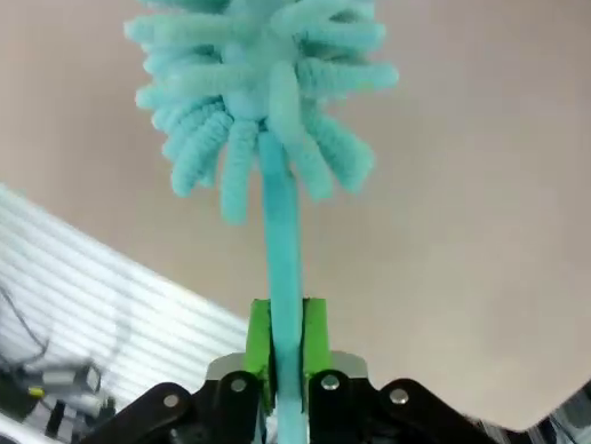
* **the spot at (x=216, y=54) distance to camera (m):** 0.10
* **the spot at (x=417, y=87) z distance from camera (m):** 0.28
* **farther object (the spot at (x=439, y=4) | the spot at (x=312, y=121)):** spot at (x=439, y=4)
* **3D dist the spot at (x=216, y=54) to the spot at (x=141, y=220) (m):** 0.25
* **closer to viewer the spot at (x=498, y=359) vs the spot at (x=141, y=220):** spot at (x=141, y=220)
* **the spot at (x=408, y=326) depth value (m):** 0.39
